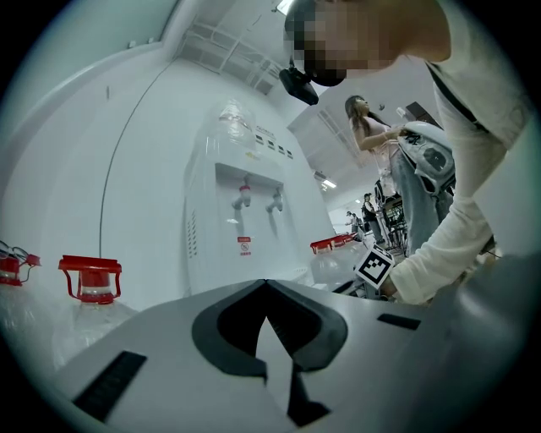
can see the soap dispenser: no
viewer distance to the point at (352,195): 599.1 centimeters
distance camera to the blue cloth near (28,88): no blue cloth in this image
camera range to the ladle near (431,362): not in frame
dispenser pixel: (244,221)
